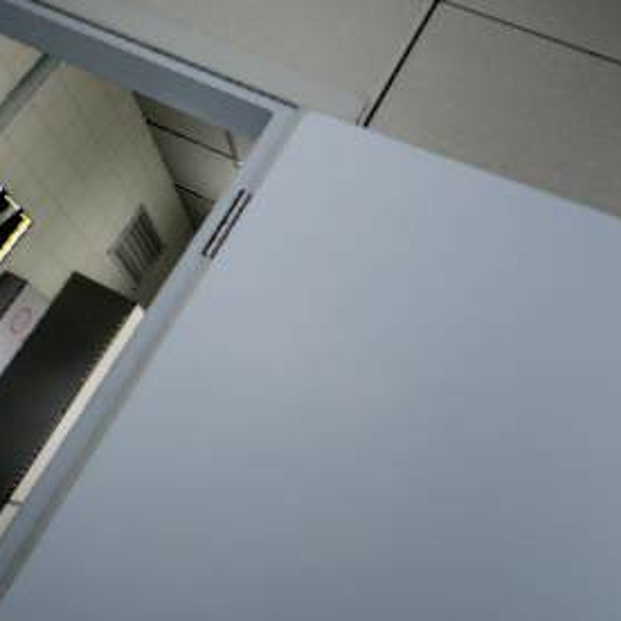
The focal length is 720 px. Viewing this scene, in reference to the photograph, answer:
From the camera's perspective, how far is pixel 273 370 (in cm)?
144

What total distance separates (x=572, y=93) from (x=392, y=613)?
1265 mm

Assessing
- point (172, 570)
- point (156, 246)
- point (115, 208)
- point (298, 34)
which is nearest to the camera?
point (172, 570)

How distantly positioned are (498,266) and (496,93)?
0.57 m

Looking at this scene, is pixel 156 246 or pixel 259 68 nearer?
pixel 259 68

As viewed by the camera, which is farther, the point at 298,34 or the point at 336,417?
the point at 298,34

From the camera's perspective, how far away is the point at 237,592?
4.29 ft

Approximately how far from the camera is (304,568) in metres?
1.31

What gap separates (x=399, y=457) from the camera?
4.42 ft

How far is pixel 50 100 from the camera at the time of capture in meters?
4.28

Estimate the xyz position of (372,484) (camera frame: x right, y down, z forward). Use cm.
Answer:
(11, 30, 134)

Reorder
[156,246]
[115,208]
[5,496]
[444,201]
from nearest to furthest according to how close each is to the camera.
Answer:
[444,201] < [5,496] < [115,208] < [156,246]

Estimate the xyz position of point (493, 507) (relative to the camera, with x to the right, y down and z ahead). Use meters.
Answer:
(0.32, 0.33, 1.30)

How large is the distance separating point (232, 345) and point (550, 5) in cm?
127

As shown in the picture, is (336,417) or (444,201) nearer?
(336,417)

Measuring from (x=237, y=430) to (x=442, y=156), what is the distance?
0.72 m

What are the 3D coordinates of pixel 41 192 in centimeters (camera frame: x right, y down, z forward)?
(-173, -79, 466)

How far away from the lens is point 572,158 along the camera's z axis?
169 centimetres

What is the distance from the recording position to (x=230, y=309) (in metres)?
1.50

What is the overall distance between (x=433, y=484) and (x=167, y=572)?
1.58ft

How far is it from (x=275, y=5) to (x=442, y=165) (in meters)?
0.74

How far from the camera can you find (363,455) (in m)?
1.36

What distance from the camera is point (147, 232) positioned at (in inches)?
246
